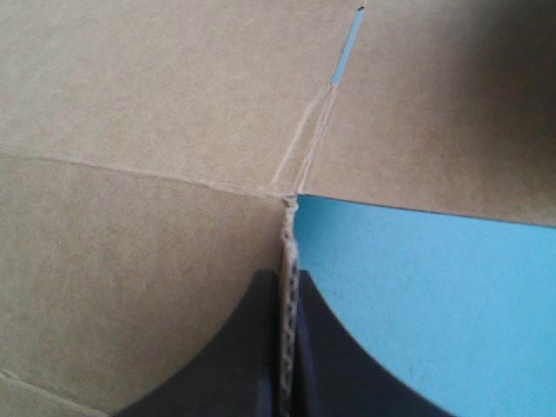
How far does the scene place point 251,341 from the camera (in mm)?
82

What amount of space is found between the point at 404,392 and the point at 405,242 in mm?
298

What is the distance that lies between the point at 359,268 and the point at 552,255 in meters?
0.169

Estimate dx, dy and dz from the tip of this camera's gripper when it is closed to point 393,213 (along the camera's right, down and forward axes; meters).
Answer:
(0.095, -0.012, 0.234)

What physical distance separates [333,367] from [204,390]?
22mm

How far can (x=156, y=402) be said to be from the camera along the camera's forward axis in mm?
62

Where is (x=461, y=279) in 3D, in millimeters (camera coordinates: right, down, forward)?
(150, 74, 351)

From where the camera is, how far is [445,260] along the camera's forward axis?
35.2 centimetres

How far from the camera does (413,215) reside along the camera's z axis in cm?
35.8

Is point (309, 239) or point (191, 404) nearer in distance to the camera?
point (191, 404)

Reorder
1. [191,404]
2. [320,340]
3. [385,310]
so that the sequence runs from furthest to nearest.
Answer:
[385,310] → [320,340] → [191,404]

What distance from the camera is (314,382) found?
0.069 meters

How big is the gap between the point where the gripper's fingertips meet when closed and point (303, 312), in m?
0.029

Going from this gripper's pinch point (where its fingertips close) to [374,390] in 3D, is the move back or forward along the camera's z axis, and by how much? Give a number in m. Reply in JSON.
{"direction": "back", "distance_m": 0.055}

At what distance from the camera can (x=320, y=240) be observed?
0.342 m

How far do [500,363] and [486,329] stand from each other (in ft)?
0.088

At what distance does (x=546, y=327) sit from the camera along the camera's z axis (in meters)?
0.351

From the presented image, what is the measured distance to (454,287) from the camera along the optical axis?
0.348m

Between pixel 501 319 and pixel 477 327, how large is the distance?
0.022m

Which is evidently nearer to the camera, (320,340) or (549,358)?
(320,340)

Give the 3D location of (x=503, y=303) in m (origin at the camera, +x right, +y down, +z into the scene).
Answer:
(0.183, 0.093, 0.351)

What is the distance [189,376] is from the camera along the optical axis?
0.070m

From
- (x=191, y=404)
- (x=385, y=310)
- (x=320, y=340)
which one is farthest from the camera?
(x=385, y=310)

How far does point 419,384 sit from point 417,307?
0.056 meters

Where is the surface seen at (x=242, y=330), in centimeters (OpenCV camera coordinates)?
(-0.7, 2.9, 8.6)

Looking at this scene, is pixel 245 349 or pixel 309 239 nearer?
pixel 245 349
